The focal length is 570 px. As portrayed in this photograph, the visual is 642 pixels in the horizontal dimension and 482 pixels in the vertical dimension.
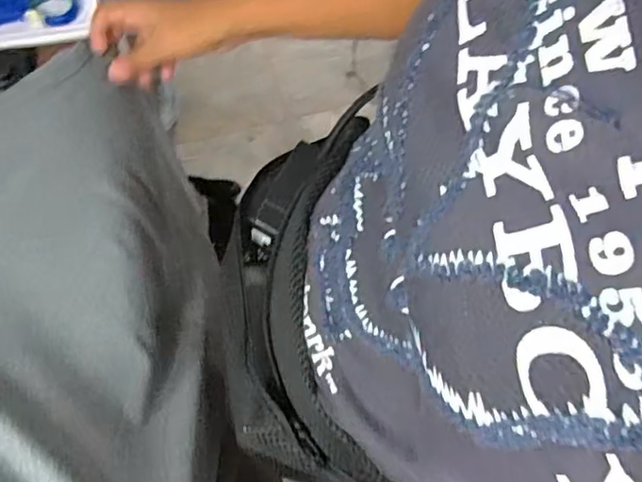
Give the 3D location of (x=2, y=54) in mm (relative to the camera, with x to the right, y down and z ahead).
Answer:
(-296, -174, 490)

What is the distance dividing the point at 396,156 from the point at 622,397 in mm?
116

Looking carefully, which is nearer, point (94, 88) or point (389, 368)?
point (389, 368)

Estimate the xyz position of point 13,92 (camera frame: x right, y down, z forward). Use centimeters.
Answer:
(-25.9, -12.5, 44.5)

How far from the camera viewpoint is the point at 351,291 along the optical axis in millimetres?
298

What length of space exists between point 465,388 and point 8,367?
334 mm

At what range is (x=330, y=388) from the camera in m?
0.305

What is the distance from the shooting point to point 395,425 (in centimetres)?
28.2

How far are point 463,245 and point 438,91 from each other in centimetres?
5.8

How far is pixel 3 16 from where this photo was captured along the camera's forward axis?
0.495 meters

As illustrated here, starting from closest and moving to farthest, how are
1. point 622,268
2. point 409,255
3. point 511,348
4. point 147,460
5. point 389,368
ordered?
point 622,268 < point 511,348 < point 409,255 < point 389,368 < point 147,460

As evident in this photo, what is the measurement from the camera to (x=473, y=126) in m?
0.200

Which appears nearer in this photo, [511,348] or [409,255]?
[511,348]

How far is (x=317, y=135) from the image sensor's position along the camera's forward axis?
150.9 cm

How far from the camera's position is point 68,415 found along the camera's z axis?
0.373 meters

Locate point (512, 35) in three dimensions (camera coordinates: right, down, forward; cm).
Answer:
(6.1, -6.7, 19.7)

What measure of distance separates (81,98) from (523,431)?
16.97 inches

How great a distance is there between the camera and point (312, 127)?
4.908 ft

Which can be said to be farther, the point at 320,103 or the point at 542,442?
the point at 320,103

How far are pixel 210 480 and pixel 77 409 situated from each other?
108 mm

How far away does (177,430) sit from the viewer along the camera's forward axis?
41.4 centimetres

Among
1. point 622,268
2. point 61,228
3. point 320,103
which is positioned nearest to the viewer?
point 622,268

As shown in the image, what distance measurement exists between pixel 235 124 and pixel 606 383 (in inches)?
53.15
